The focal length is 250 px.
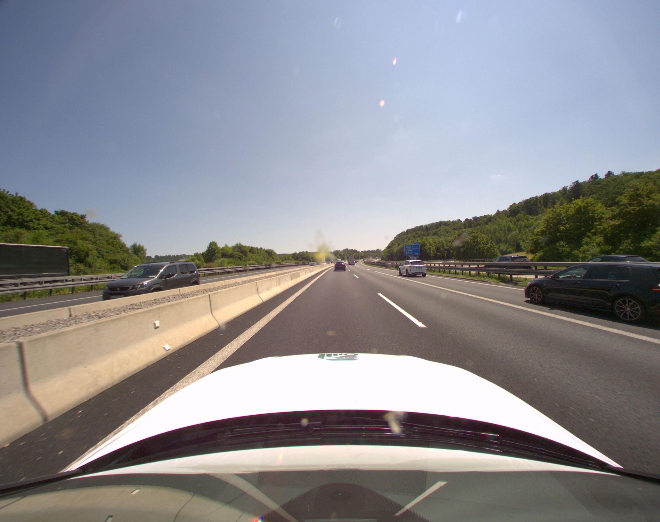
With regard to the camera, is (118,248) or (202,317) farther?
(118,248)

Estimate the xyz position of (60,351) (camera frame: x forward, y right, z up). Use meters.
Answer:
(2.74, -3.04, -1.00)

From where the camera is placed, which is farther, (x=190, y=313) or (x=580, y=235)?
(x=580, y=235)

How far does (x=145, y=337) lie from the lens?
3.88 m

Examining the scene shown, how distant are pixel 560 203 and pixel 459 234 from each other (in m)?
30.9

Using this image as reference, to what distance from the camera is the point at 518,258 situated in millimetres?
20276

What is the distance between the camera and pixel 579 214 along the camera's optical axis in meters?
31.7

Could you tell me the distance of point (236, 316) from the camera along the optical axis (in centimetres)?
694

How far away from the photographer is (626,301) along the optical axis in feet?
19.3

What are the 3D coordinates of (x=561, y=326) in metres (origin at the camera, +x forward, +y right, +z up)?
(5.61, 5.16, -1.50)

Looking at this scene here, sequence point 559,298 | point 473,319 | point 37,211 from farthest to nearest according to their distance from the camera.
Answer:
point 37,211 > point 559,298 > point 473,319

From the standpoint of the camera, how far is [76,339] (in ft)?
9.55

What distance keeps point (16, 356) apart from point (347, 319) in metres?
5.39

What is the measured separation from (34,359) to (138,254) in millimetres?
67615

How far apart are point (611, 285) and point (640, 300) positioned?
65cm

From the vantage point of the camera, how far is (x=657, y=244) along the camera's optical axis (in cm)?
2213

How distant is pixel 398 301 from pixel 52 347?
28.9ft

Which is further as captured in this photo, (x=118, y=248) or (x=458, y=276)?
(x=118, y=248)

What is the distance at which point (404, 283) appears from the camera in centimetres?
1689

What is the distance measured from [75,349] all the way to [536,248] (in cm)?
5119

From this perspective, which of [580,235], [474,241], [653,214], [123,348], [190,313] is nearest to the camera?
[123,348]

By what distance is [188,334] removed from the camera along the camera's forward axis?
4.74 m

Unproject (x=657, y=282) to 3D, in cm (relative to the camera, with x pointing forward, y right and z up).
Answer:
(550, 719, -49)
